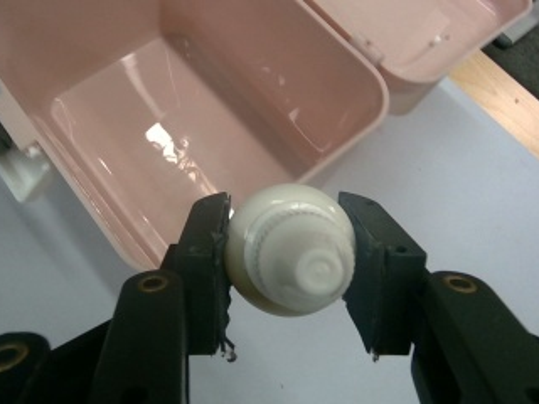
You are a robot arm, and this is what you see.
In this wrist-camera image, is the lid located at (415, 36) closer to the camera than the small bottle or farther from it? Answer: farther
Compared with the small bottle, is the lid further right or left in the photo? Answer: right
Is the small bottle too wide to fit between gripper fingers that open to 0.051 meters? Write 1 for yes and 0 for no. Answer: 0
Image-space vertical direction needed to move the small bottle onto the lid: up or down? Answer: up
